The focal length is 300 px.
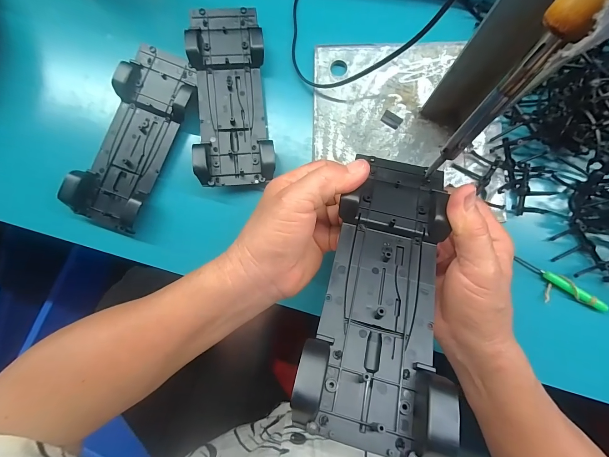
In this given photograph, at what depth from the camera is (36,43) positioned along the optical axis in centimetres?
39.1

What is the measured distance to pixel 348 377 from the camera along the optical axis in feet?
0.544

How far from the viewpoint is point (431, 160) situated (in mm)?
310

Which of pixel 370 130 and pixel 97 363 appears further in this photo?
pixel 370 130

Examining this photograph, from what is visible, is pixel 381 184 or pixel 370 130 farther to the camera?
pixel 370 130

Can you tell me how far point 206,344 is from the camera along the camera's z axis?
23.2 centimetres

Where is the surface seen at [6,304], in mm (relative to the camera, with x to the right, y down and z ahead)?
(-792, 201, 784)

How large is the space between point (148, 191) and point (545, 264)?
41.5 cm

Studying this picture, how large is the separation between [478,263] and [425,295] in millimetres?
41

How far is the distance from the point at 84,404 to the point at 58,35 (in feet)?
1.597

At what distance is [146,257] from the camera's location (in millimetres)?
314

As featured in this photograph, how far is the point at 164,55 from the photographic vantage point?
32.4 cm

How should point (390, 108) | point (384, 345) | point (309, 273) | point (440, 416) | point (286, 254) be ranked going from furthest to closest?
1. point (390, 108)
2. point (309, 273)
3. point (286, 254)
4. point (384, 345)
5. point (440, 416)

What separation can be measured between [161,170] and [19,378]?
0.680 feet

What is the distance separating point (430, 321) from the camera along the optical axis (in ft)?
0.598

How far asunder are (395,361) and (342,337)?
33 mm

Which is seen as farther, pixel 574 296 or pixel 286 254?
pixel 574 296

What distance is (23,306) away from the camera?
0.824m

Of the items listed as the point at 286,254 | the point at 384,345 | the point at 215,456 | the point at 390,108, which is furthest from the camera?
the point at 390,108

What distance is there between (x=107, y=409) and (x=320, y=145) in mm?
294

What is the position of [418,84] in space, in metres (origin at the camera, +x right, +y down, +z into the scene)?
(0.122, -0.154, 0.318)

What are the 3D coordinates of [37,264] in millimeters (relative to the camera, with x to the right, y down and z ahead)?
(-721, 97, 798)

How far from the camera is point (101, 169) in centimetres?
31.4
